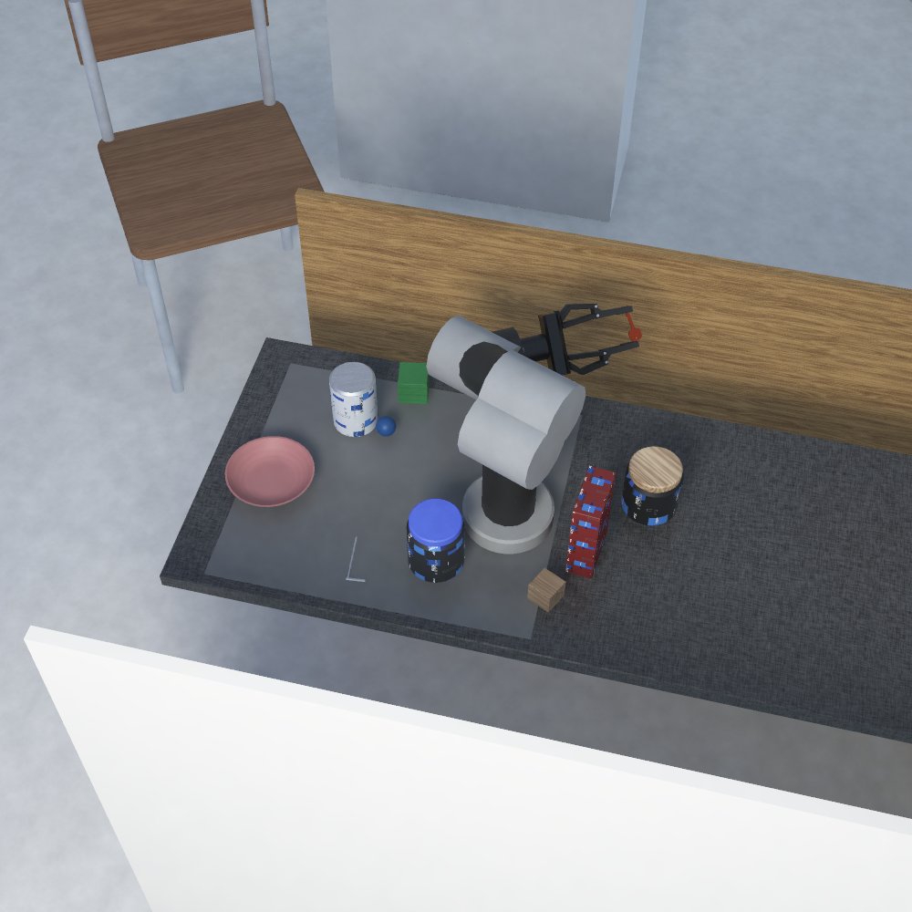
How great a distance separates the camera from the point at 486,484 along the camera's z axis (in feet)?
6.775

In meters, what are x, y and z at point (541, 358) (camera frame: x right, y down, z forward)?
(0.137, -0.156, 2.220)

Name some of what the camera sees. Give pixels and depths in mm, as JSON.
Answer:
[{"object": "bowl", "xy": [269, 471], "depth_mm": 2218}, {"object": "ball", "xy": [386, 426], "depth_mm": 2245}]

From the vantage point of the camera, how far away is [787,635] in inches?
80.27

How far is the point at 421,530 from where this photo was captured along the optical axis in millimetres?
2020

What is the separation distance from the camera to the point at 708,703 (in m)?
2.768

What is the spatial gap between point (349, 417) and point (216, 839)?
0.683m

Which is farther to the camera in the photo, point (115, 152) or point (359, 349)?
point (115, 152)

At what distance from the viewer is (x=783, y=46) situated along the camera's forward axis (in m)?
4.127

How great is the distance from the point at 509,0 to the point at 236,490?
5.175 feet

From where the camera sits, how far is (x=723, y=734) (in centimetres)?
272.6

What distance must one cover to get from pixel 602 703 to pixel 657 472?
2.682ft

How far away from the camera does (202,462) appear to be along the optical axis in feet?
10.317

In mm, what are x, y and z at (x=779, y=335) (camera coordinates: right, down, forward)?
(571, -213, 2436)

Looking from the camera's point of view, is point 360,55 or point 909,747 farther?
point 360,55

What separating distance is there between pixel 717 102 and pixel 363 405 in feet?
7.156

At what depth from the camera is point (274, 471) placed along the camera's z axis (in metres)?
2.220

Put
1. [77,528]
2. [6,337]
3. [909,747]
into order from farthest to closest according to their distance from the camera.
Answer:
[6,337], [77,528], [909,747]
